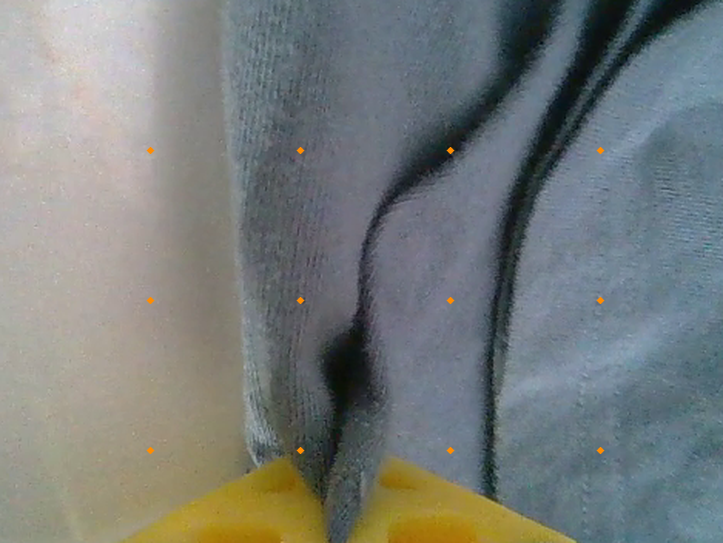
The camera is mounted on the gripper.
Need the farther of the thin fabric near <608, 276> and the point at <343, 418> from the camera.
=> thin fabric near <608, 276>
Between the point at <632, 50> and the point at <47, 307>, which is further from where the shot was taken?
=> point at <632, 50>
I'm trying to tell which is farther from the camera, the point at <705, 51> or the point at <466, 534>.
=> point at <705, 51>
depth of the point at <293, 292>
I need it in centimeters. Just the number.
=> 7.7
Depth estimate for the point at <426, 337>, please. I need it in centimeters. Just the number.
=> 9.4
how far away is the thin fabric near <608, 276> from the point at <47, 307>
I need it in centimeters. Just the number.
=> 8.6
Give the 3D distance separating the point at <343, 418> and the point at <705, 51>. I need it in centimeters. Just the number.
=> 8.1
